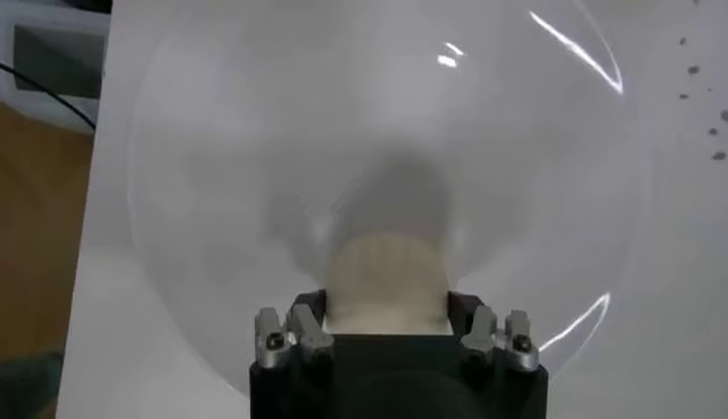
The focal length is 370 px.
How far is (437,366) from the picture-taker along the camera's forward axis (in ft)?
0.49

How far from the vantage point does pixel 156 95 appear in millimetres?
221

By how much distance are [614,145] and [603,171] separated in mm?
21

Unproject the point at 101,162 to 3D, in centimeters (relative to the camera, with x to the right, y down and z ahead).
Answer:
(-17.1, -3.1, 23.8)

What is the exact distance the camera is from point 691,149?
0.27 meters

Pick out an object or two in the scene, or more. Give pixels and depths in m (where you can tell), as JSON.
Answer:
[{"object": "baozi", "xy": [385, 268]}, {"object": "plate", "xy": [229, 137], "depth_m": 0.238}]

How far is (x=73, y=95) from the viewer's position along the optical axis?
735 mm

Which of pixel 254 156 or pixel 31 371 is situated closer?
pixel 254 156

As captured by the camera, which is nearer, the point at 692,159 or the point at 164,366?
the point at 164,366

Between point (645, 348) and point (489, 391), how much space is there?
0.20 meters

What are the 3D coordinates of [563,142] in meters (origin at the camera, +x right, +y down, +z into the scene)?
(0.134, -0.047, 0.255)

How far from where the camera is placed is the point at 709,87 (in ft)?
0.88

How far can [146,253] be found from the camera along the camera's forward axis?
0.23 m

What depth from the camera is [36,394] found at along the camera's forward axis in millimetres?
719

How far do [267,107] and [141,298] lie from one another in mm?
147

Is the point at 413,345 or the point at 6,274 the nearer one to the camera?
the point at 413,345

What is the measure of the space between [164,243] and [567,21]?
296 mm

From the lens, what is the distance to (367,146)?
0.815 ft
